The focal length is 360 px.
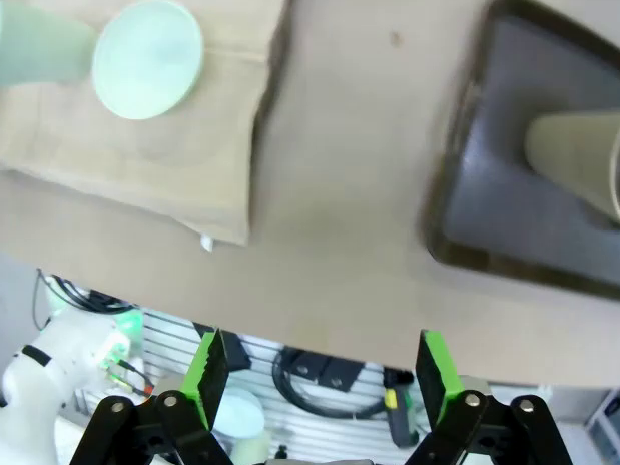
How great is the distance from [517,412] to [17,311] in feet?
7.760

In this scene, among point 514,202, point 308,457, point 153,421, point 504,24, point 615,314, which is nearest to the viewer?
point 153,421

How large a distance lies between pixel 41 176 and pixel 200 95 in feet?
0.802

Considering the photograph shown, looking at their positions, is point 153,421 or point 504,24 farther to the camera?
point 504,24

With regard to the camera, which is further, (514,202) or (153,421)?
(514,202)

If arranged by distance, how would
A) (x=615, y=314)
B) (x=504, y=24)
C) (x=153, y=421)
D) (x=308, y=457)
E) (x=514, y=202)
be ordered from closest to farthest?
(x=153, y=421)
(x=504, y=24)
(x=514, y=202)
(x=615, y=314)
(x=308, y=457)

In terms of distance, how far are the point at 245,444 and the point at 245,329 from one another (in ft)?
1.136

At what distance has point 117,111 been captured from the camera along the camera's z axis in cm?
29.1

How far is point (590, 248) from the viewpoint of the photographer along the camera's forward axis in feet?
1.136

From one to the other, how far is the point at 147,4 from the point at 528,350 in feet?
1.903

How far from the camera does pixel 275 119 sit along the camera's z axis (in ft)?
1.115

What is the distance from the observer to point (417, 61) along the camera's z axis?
30.9 centimetres

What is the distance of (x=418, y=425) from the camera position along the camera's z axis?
23.49 inches

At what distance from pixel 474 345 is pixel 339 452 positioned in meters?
0.453

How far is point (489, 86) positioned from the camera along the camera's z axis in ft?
1.003

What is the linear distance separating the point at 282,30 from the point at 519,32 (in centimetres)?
23.6

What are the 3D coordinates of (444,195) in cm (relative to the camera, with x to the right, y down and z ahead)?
(13.4, -3.7, 34.6)

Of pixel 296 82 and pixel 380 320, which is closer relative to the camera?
pixel 296 82

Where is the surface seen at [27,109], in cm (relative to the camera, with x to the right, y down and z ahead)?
(-36.0, -15.8, 34.4)

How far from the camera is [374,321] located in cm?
40.2

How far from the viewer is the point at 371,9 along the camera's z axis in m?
0.297

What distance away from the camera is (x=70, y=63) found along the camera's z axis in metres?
0.299

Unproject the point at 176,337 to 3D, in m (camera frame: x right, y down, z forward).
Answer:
(-0.241, 0.188, 0.610)
